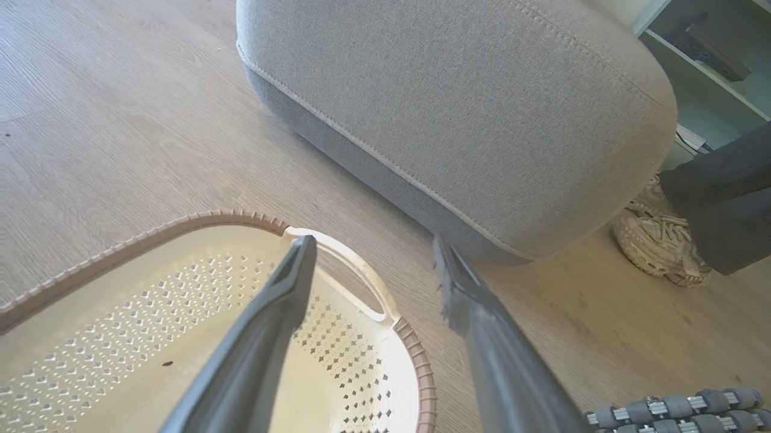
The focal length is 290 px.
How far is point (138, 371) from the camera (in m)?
0.247
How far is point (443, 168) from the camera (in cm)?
36.8
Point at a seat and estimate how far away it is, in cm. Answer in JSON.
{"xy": [482, 108], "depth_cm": 31.5}
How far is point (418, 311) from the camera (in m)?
0.417
